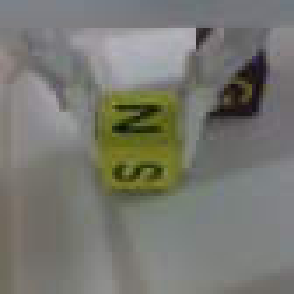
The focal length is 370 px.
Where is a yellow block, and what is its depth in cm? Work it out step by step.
Location: (138, 141)
Opposite edges: (99, 140), (176, 140)
Size in pixels = 176 - 99 = 77 px
Physical size ~ 3.5 cm
Distance from the camera = focal length * physical size / size in pixels = 370 * 3.5 / 77 = 16.8 cm
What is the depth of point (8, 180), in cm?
17.6
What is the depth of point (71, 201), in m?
0.17
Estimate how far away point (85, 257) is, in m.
0.15
